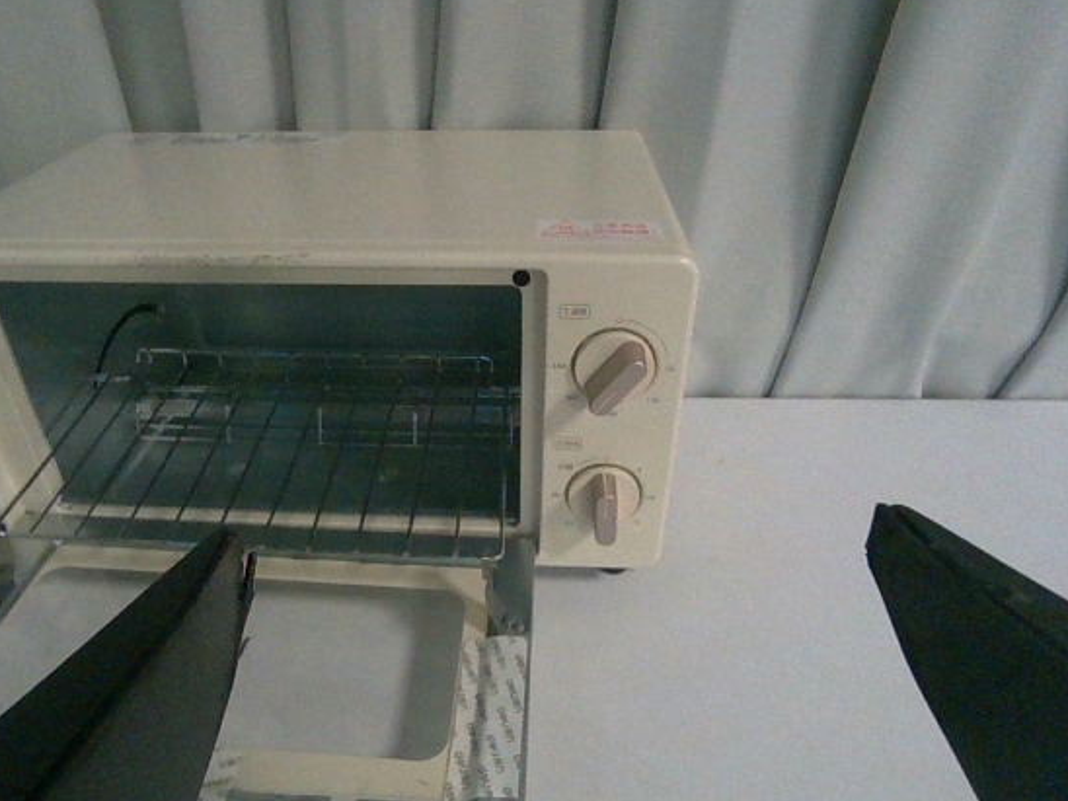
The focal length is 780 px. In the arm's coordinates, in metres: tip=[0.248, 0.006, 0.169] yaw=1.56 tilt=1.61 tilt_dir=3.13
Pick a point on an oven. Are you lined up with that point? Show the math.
Oven: at (390, 355)
Where the gripper would land, going straight down: below the picture
Error right in the picture ≈ -0.063 m
Error up in the picture ≈ 0.403 m
Picture right, in the arm's axes = (cos(yaw), sin(yaw)) = (cos(1.56), sin(1.56)) = (0.011, 1.000)
Picture up, in the arm's axes = (-sin(yaw), cos(yaw)) = (-1.000, 0.011)
Move = error right * picture right + error up * picture up = -0.063 * (0.011, 1.000) + 0.403 * (-1.000, 0.011) = (-0.404, -0.059) m
New position = tip + move = (0.248, 0.006) + (-0.404, -0.059) = (-0.156, -0.053) m
Distance to move = sqrt((-0.404)^2 + (-0.059)^2) = 0.408 m
Lined up (within 0.02 m)? 0.408 >= 0.02, so no
